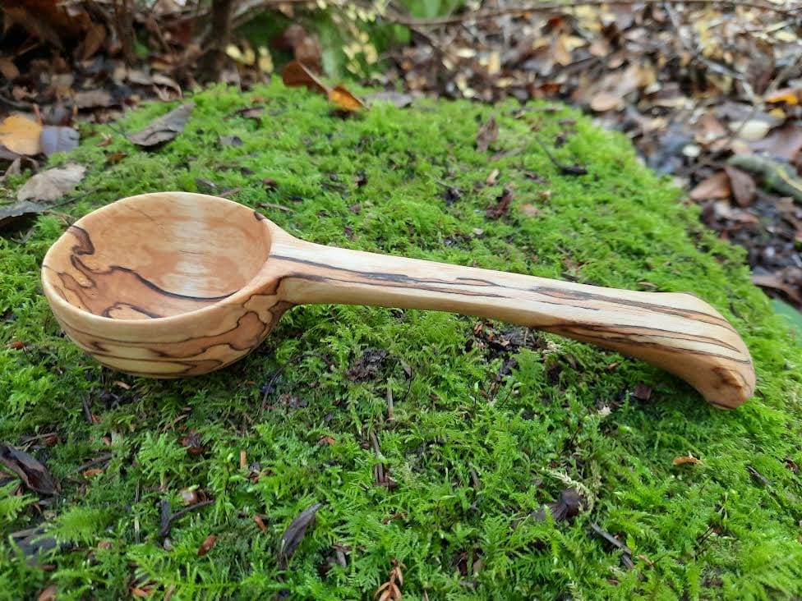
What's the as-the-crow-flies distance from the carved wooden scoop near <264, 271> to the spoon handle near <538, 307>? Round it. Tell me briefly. They're about 7 centimeters apart.
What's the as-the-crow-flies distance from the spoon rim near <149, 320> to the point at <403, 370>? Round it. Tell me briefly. They're about 6 centimeters apart.
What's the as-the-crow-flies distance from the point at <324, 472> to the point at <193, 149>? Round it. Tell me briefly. They're about 13 centimeters apart.
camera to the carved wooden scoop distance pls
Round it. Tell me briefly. Around 16 centimeters.
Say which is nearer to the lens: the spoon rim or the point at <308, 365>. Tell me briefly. The spoon rim, by the look of it.
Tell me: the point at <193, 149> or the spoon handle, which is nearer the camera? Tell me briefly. The spoon handle.
